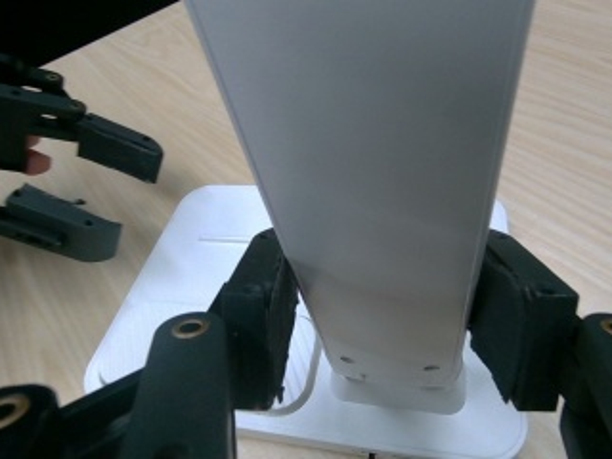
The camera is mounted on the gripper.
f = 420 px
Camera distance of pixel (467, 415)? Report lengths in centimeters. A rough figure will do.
13cm.
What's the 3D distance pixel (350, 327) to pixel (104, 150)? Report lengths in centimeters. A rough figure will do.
18cm.
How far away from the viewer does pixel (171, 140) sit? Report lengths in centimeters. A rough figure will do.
30cm.
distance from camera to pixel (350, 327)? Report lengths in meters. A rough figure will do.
0.09m.
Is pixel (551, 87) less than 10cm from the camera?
No.
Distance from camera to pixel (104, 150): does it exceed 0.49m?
No.
